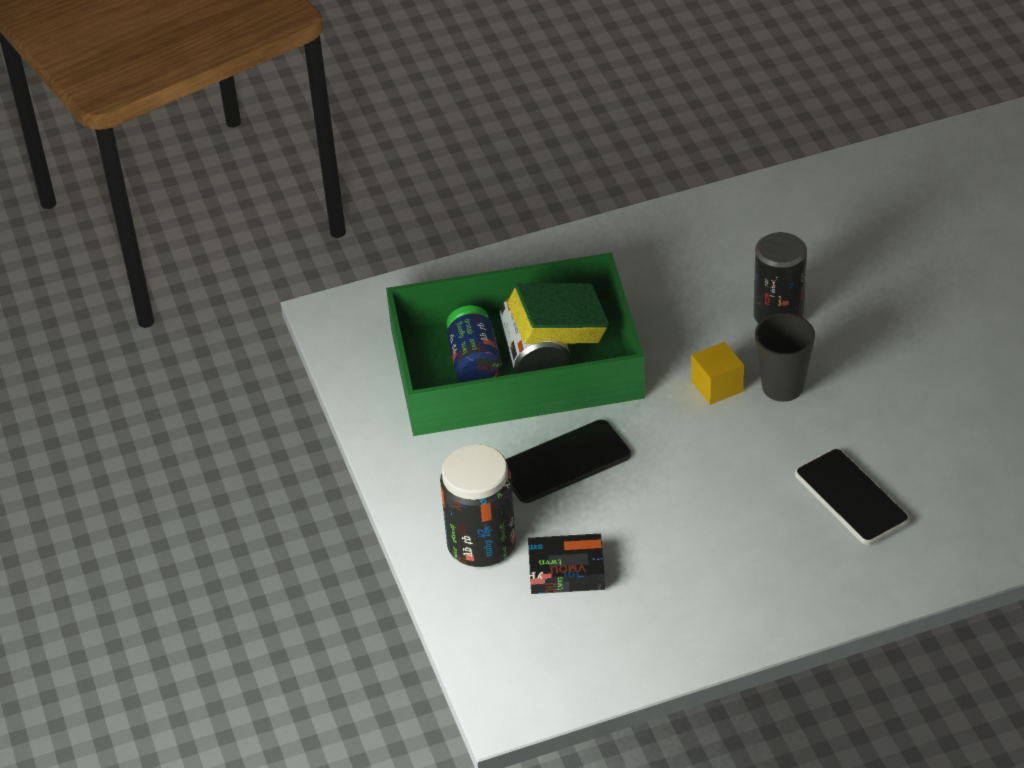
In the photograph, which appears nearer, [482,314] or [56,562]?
[482,314]

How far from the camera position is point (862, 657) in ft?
11.614

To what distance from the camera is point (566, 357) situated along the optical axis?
308.5cm

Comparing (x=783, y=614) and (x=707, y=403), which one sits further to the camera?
(x=707, y=403)

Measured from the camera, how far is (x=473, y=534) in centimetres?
286.0

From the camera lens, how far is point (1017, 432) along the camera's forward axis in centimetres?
302.0

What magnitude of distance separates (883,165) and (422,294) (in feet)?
2.300

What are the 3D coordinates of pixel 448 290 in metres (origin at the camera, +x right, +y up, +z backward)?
(-0.083, 0.122, -3.167)

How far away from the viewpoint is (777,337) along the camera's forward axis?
3.074m

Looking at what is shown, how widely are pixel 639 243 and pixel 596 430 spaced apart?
362 millimetres

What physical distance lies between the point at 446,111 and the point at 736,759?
1539mm

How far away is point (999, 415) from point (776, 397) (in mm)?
279

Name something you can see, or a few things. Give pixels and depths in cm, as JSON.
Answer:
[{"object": "can", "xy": [779, 275], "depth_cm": 309.1}, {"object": "block", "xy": [717, 373], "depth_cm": 305.0}]

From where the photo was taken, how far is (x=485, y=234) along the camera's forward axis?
423.2cm

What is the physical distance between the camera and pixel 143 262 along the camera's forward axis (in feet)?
13.864

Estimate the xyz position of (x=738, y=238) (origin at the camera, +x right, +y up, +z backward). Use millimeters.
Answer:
(308, 198, -3298)

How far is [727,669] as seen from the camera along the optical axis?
278.2 centimetres

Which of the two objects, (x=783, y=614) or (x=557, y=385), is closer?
(x=783, y=614)
